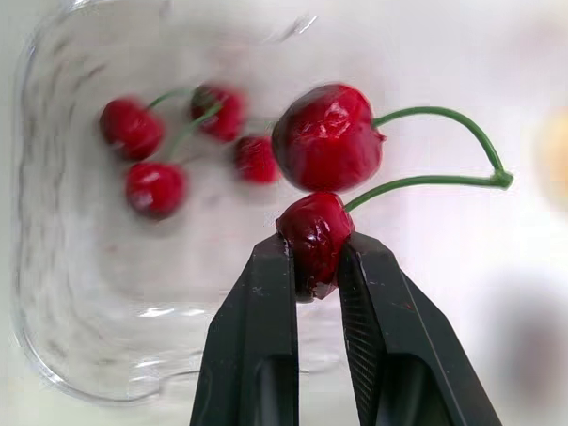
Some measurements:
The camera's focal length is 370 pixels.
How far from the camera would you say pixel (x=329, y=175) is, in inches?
3.7 in.
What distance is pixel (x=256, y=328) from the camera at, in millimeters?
62 mm.
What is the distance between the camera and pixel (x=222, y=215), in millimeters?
208 mm.
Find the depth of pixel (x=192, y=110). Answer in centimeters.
19.5 cm.
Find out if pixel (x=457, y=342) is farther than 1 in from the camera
Yes.
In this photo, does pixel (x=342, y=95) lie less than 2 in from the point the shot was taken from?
No.
